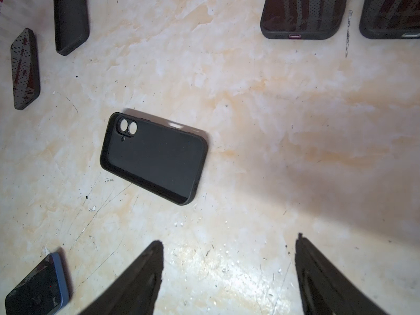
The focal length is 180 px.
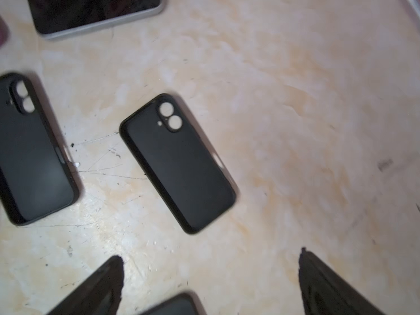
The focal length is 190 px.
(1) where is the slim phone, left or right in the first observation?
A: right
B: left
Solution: B
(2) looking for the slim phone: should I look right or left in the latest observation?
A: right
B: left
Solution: B
